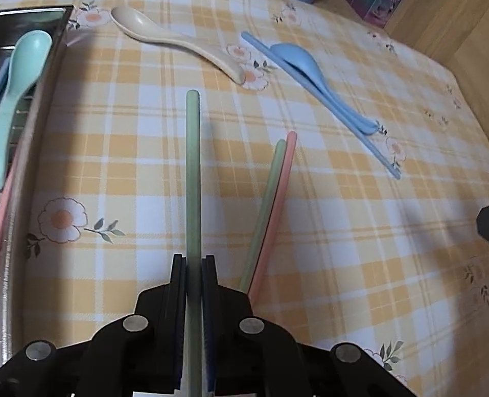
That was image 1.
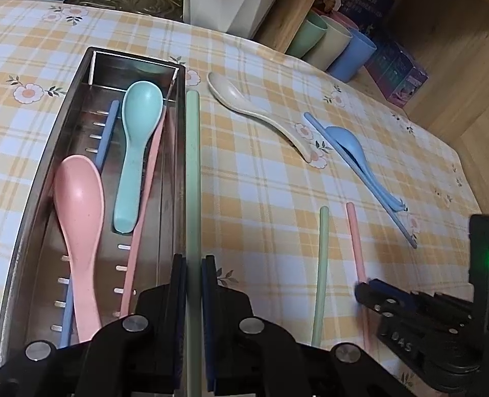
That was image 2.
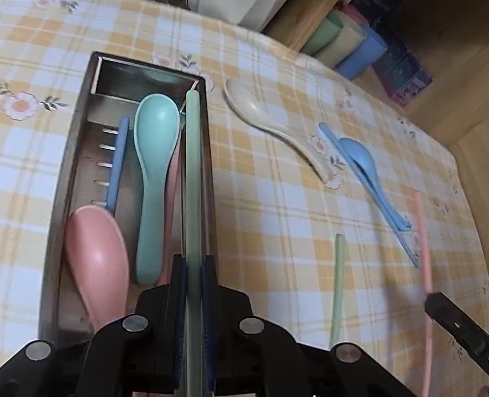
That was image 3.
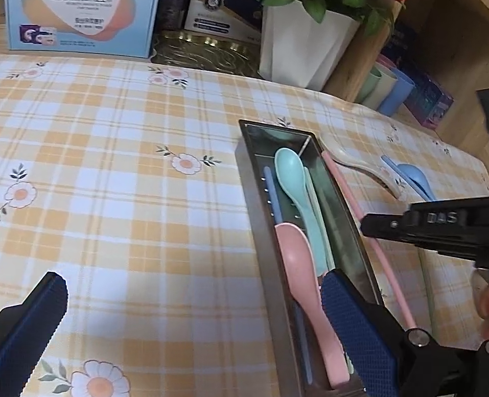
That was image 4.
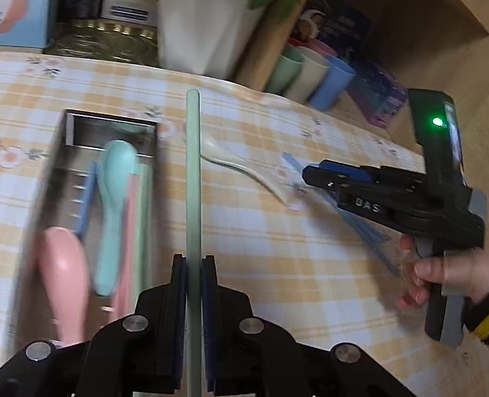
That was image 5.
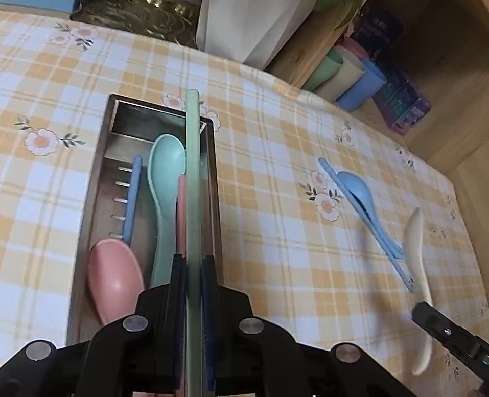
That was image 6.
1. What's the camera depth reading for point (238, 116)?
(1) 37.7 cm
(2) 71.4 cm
1
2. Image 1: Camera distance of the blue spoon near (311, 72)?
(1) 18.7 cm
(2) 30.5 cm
2
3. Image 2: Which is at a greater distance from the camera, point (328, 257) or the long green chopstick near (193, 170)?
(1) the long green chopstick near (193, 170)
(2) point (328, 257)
2
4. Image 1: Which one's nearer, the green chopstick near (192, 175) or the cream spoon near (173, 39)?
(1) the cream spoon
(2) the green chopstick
2
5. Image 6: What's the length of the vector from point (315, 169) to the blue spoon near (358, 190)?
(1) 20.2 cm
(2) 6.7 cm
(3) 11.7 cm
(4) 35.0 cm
2
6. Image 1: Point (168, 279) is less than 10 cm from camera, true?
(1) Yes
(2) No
2
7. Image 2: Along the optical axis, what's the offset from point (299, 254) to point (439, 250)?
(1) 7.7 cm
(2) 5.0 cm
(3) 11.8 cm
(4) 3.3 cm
3
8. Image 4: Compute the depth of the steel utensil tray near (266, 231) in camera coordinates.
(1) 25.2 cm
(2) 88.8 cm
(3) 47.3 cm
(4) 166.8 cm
1
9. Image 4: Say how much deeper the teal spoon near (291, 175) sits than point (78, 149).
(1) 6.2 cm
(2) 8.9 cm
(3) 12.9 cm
1
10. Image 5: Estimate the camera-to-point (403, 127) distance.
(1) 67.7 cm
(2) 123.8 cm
1
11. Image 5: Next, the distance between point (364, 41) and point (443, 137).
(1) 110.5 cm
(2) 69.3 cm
2
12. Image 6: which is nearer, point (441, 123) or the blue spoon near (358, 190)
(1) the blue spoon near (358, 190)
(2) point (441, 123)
1
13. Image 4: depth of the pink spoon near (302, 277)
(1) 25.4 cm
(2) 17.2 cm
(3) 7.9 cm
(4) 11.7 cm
1
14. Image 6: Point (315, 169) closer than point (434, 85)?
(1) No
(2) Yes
2
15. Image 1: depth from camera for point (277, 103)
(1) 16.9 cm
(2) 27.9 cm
2
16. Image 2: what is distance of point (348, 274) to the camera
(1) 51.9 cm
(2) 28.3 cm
2
